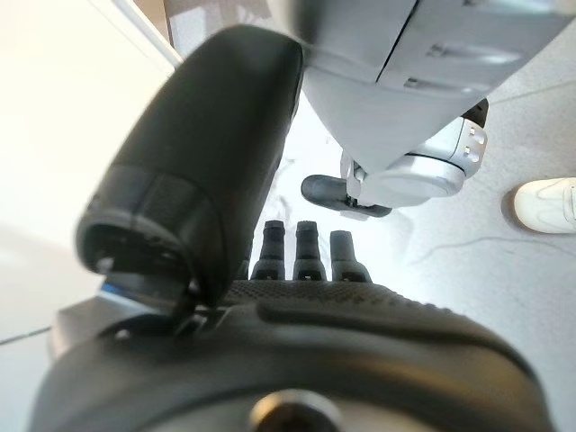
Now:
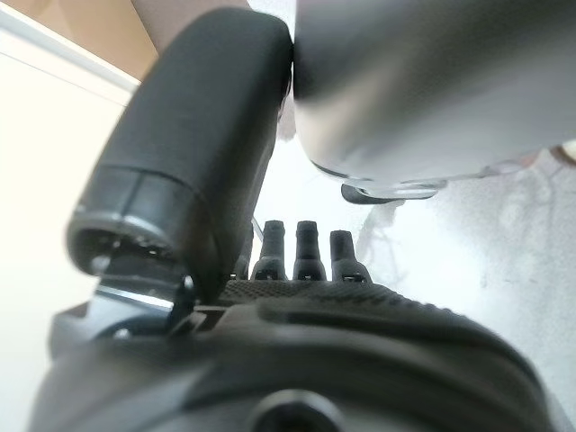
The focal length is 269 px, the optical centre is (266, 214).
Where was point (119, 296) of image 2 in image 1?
moved
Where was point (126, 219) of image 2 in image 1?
moved
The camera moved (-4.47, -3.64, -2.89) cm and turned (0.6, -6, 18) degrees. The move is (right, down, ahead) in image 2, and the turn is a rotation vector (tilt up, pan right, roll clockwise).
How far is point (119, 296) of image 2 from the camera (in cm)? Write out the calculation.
In image 1: it moved, so can't triangulate
Depth by eye ≈ 5.0 cm
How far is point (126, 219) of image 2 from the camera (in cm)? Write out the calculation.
In image 1: it moved, so can't triangulate
Depth by eye ≈ 4.2 cm
